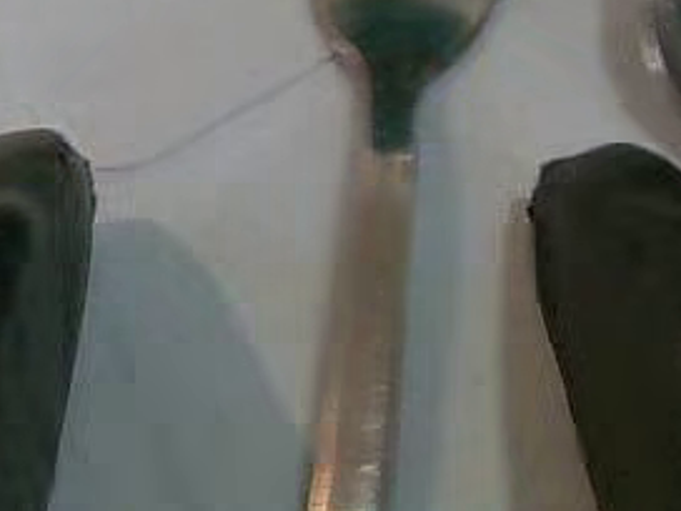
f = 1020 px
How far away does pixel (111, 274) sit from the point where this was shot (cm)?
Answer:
Roughly 10.6 centimetres.
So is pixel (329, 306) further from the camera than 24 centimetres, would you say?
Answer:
No.
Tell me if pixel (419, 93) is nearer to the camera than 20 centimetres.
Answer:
Yes.
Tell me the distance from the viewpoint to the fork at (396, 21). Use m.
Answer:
Estimated at 0.119 metres.
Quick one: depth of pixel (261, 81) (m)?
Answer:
Roughly 0.118 metres from the viewpoint.
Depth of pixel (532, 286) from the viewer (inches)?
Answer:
Depth: 4.2 inches.
